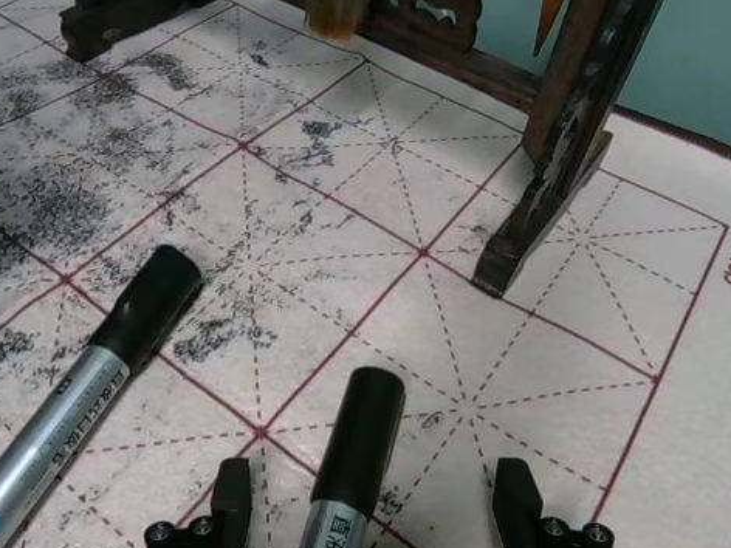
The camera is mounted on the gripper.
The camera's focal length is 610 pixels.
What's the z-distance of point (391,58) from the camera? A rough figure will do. 33 cm
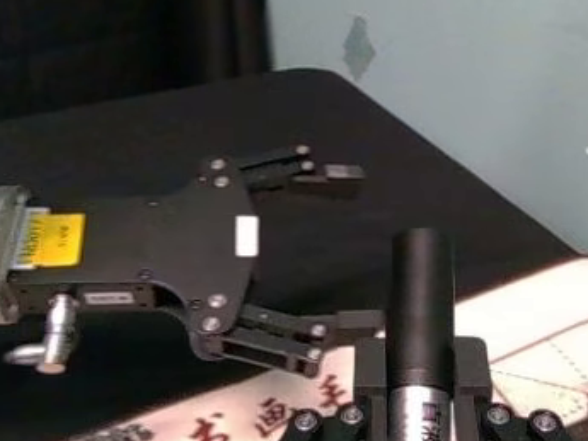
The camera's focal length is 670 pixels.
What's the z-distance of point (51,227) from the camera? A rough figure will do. 29 cm
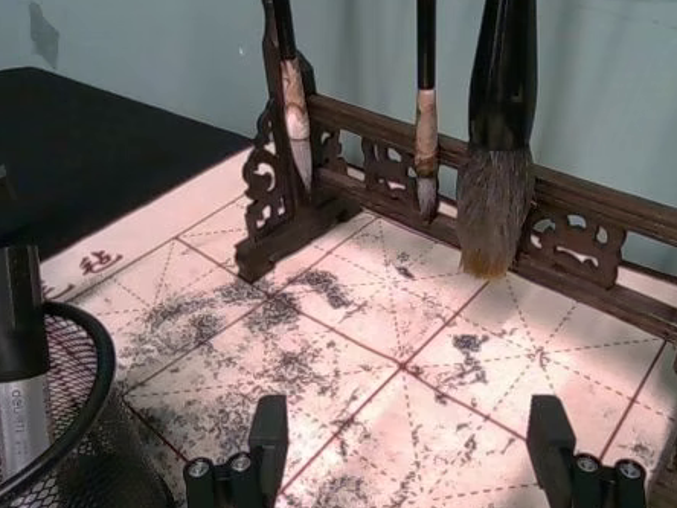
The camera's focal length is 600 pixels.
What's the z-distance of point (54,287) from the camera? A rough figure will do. 39 cm
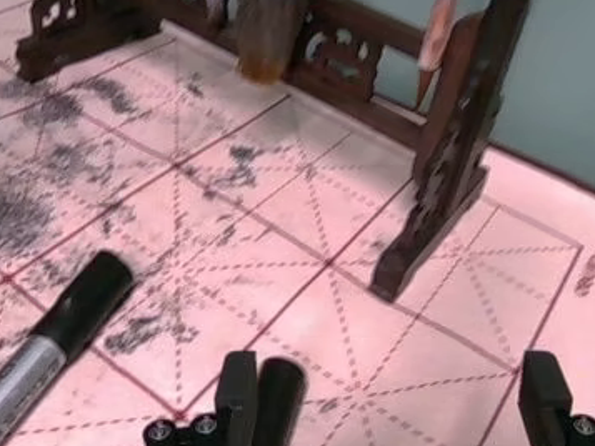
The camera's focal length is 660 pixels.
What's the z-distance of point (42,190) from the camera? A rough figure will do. 33 cm
